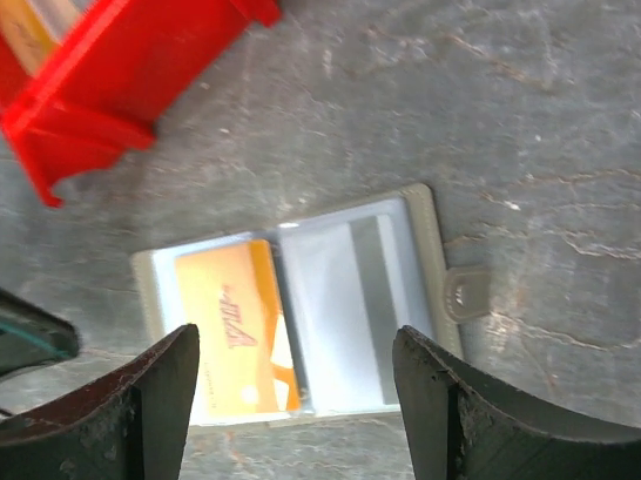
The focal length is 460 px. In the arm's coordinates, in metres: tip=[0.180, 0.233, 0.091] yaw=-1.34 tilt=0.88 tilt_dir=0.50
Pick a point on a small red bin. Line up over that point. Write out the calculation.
Small red bin: pixel (132, 53)
Where the gripper would land: (340, 313)
Error right in the picture ≈ -0.077 m
Error up in the picture ≈ 0.111 m
Picture right, in the arm's axes = (cos(yaw), sin(yaw)) = (cos(-1.34), sin(-1.34)) = (0.229, -0.973)
Picture up, in the arm's axes = (-sin(yaw), cos(yaw)) = (0.973, 0.229)
Move = error right * picture right + error up * picture up = -0.077 * (0.229, -0.973) + 0.111 * (0.973, 0.229) = (0.090, 0.100) m
New position = tip + move = (0.180, 0.233) + (0.090, 0.100) = (0.270, 0.333) m
Distance to move = sqrt(0.090^2 + 0.100^2) = 0.135 m
Lined up already (within 0.02 m)? 0.135 >= 0.02, so no
